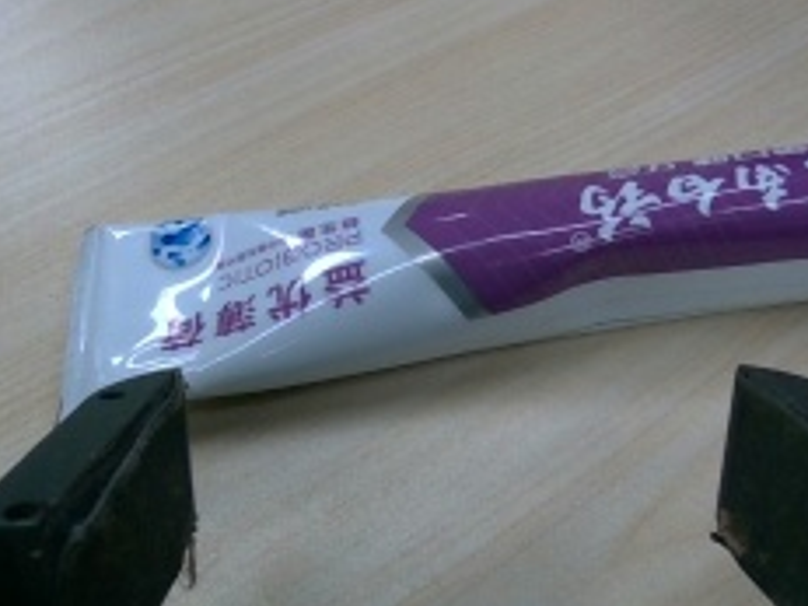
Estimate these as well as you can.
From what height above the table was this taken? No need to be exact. approximately 0.13 metres
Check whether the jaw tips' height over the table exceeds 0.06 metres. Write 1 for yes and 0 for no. 0
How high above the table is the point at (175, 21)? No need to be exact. approximately 0.00 metres
